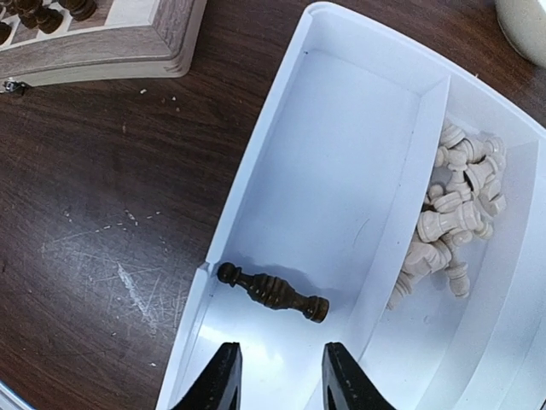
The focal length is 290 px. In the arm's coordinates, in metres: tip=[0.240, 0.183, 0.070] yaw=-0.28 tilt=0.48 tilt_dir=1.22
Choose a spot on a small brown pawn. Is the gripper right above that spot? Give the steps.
Small brown pawn: at (271, 292)
Spot straight below the gripper: (277, 309)
Gap right in the image ~ -0.003 m
Gap up in the image ~ 0.014 m
Image right, in the arm's axes = (cos(yaw), sin(yaw)) = (cos(-0.28), sin(-0.28)) = (0.961, -0.276)
Image up, in the arm's axes = (-sin(yaw), cos(yaw)) = (0.276, 0.961)
Move = gap right * image right + gap up * image up = -0.003 * (0.961, -0.276) + 0.014 * (0.276, 0.961) = (0.001, 0.014) m
New position = tip + move = (0.240, 0.183) + (0.001, 0.014) = (0.241, 0.197) m
Distance to move = sqrt(0.001**2 + 0.014**2) = 0.014 m
Lined up (within 0.02 m)? 0.014 < 0.02, so yes
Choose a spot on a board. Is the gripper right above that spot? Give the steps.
Board: at (133, 38)
Spot straight below the gripper: (277, 309)
Gap right in the image ~ -0.079 m
Gap up in the image ~ 0.149 m
Image right, in the arm's axes = (cos(yaw), sin(yaw)) = (cos(-0.28), sin(-0.28)) = (0.961, -0.276)
Image up, in the arm's axes = (-sin(yaw), cos(yaw)) = (0.276, 0.961)
Move = gap right * image right + gap up * image up = -0.079 * (0.961, -0.276) + 0.149 * (0.276, 0.961) = (-0.035, 0.165) m
New position = tip + move = (0.240, 0.183) + (-0.035, 0.165) = (0.205, 0.348) m
Distance to move = sqrt((-0.035)**2 + 0.165**2) = 0.169 m
Lined up (within 0.02 m)? 0.169 >= 0.02, so no
